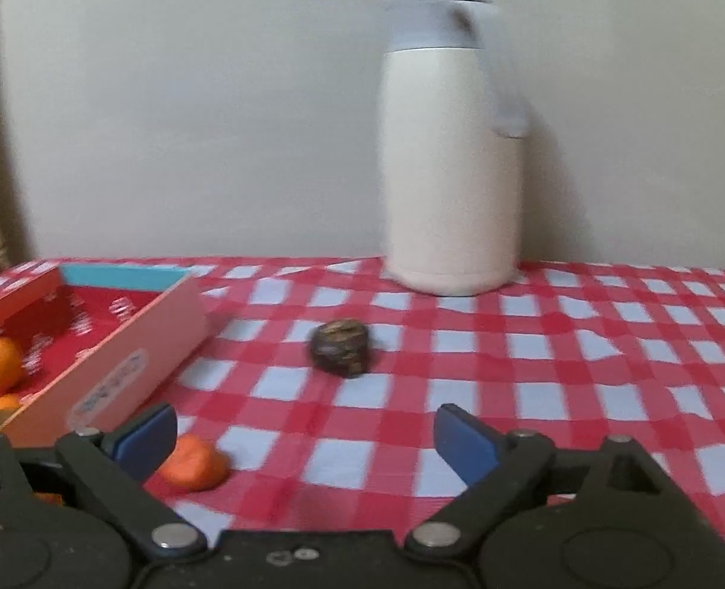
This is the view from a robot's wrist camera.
The spot at x=314, y=181 nearer to the lens than the spot at x=438, y=460? Return JSON.
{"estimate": false}

The spot at x=294, y=137 nearer to the lens than the spot at x=579, y=529? Return JSON.
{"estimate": false}

The spot at x=409, y=9 nearer to the lens than the spot at x=104, y=469? Return JSON.
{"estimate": false}

Please report the distance between the lens and the spot at x=492, y=187. Answer in m. Return JSON.
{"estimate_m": 0.347}

distance from the spot at x=492, y=187 to the spot at x=409, y=9? Answer in m. Return JSON.
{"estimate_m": 0.161}

Compute the norm of the vector from the spot at x=314, y=181 to the spot at x=104, y=469. Answer in m. Return JSON.
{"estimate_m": 0.469}

